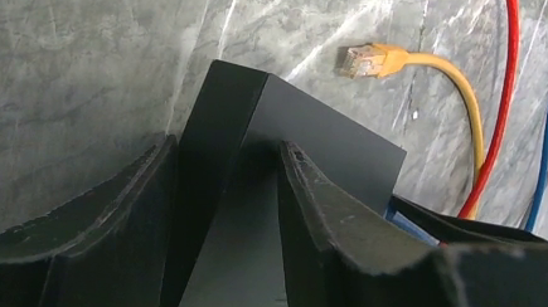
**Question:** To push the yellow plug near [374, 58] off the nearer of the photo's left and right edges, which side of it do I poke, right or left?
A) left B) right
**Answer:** A

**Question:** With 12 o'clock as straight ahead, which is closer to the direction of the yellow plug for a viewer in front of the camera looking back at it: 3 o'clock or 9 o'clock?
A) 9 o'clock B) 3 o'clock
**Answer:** A

